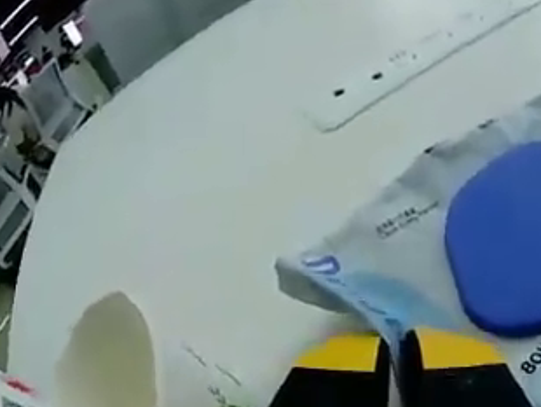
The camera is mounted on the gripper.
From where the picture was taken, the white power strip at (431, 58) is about 257mm away.
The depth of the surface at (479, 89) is 207mm.
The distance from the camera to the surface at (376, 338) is 101mm.
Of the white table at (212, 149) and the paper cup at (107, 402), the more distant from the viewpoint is the white table.
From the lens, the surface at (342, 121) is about 258mm away.
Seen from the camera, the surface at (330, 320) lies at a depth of 164mm.
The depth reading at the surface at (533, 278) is 110mm.
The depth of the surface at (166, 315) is 226mm.
